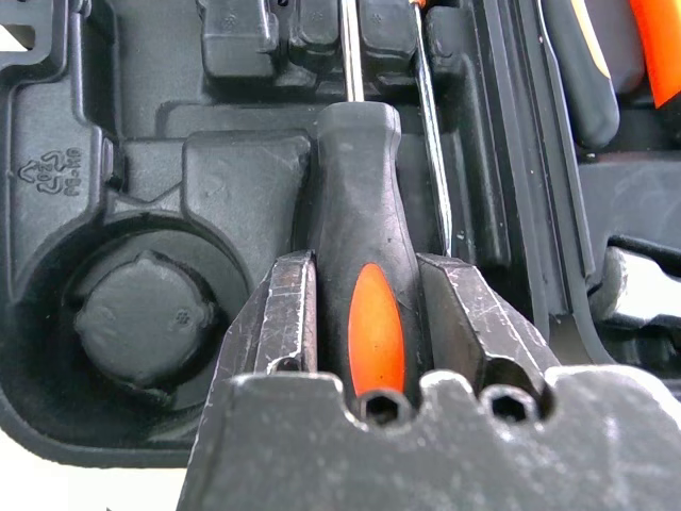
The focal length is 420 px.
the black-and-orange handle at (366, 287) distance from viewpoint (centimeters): 8
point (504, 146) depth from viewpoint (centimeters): 12
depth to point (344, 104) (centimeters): 10
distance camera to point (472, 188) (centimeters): 12
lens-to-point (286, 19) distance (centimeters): 13
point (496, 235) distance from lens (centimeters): 11
